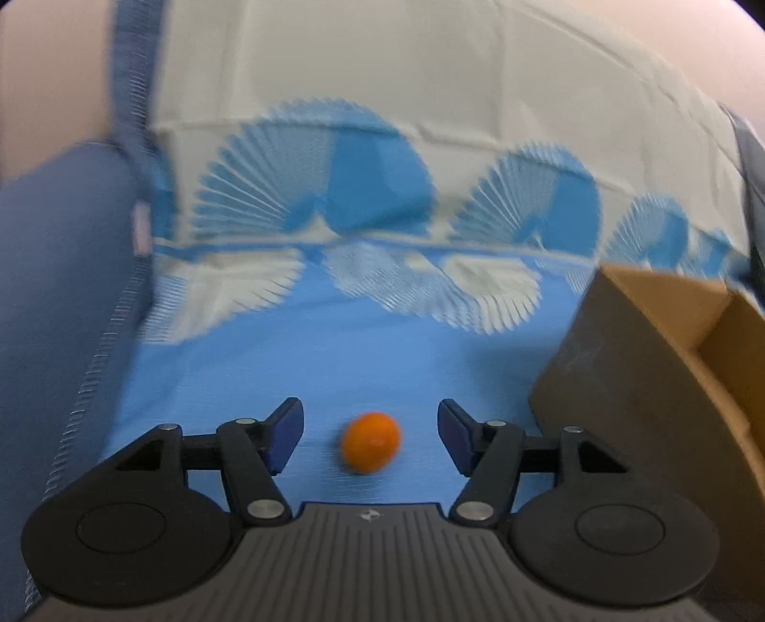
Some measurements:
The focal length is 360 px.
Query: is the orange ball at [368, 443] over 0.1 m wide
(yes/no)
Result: no
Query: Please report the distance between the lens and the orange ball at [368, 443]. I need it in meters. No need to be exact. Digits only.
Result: 0.21
